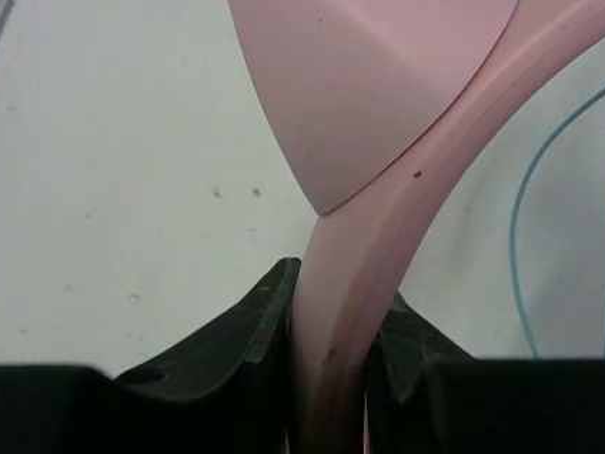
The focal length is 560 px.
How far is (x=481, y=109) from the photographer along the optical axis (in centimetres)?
7.5

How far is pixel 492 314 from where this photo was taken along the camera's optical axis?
346 millimetres

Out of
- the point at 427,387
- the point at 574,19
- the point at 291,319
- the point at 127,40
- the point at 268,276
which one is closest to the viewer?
the point at 427,387

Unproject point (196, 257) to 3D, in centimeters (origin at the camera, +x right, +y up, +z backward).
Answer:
(-6.9, -2.0, -37.5)

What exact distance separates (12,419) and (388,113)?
2.41 inches

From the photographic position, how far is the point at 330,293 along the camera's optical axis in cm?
8.9

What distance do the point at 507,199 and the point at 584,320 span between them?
0.090 meters

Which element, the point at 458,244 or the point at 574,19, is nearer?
the point at 574,19

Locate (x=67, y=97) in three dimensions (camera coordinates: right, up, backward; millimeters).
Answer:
(-157, 87, -386)

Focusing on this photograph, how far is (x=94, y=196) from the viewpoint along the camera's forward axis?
385 millimetres

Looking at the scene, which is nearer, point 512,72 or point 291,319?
point 512,72

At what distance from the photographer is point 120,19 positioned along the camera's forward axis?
379 millimetres

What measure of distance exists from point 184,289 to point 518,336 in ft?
0.716

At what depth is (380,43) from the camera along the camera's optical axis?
77mm

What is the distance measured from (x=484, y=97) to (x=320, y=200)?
0.035 meters

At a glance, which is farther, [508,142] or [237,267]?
[237,267]

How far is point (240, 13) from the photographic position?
0.089 meters

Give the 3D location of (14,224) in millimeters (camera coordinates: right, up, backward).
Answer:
(-194, 2, -395)

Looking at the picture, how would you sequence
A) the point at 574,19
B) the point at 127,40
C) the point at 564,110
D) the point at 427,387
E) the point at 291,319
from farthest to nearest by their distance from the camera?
1. the point at 127,40
2. the point at 564,110
3. the point at 291,319
4. the point at 574,19
5. the point at 427,387

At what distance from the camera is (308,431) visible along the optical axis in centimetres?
8.9

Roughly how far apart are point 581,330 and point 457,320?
3.07 inches

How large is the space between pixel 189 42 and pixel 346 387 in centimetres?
33.1

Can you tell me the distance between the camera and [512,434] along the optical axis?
31 mm
